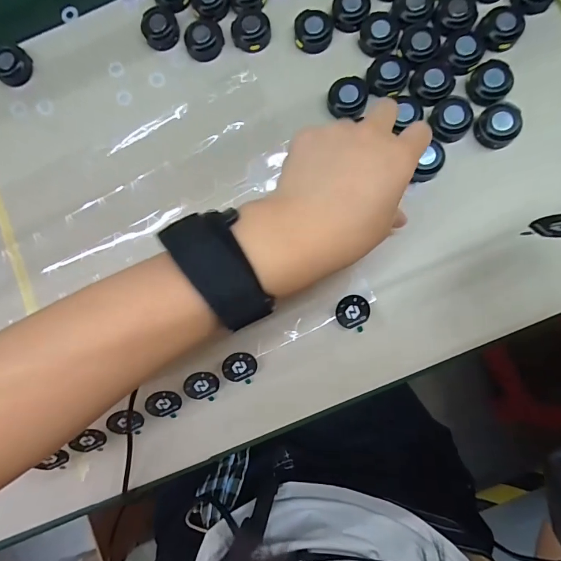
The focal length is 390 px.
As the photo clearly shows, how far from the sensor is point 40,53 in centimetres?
32.0

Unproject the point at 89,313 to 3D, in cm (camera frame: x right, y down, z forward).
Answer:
(-7.9, 1.4, 15.6)

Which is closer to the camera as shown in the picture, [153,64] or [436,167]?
[436,167]

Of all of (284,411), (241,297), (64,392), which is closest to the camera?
(64,392)

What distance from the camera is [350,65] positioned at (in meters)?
0.298

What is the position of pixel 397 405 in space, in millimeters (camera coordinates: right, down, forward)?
(121, 129, 399)

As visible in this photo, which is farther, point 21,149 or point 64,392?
point 21,149

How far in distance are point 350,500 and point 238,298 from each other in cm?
25.7

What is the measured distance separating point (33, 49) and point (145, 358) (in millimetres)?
313

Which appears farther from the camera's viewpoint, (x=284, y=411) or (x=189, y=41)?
(x=189, y=41)

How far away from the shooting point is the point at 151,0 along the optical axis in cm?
31.7

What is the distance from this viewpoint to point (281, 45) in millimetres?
306

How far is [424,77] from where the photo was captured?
287 millimetres

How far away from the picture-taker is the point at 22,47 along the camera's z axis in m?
0.315

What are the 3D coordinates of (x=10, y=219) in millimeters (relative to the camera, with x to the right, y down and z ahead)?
(-216, -48, 302)

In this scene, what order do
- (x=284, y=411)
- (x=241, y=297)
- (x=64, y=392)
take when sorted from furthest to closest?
(x=284, y=411), (x=241, y=297), (x=64, y=392)

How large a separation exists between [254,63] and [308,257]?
20.7 centimetres

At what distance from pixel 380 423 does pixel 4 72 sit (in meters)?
0.460

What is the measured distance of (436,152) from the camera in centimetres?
27.8

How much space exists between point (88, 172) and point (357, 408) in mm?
333

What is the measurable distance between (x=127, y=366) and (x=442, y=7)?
0.332 m

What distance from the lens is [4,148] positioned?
0.313 meters

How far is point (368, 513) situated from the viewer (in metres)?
0.321
